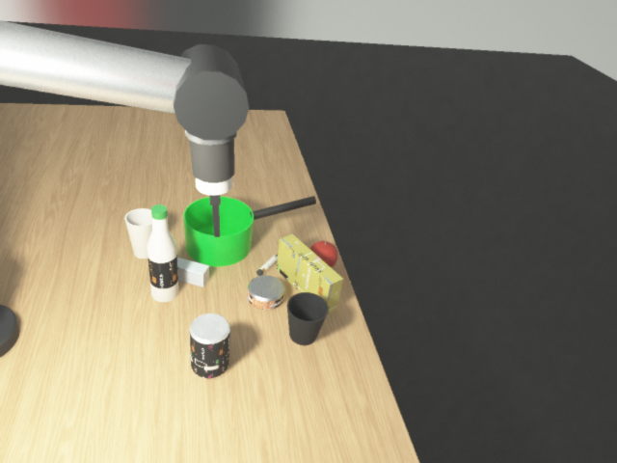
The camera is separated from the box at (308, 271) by 1.1 metres.
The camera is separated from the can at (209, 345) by 0.9 metres.
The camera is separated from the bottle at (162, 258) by 1.0 metres.
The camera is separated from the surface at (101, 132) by 1.7 metres.
